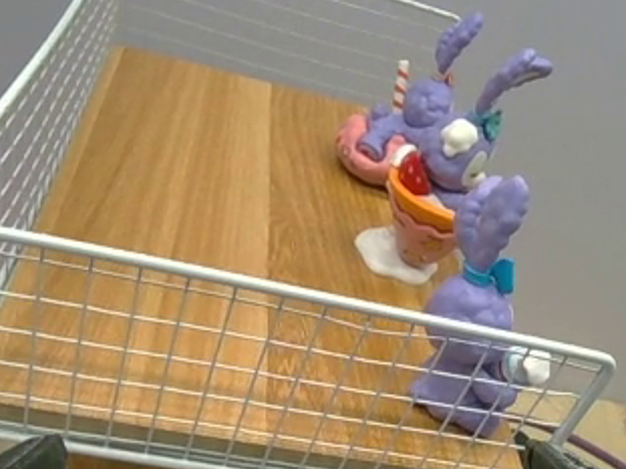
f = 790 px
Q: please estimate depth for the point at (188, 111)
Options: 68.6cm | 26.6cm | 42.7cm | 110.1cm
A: 42.7cm
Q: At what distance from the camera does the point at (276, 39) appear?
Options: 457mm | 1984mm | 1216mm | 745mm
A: 745mm
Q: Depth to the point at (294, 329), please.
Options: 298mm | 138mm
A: 298mm
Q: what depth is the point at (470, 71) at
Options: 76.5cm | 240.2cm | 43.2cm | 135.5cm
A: 76.5cm
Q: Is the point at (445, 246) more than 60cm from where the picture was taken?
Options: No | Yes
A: No
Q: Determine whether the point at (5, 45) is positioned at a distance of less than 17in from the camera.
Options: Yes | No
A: No
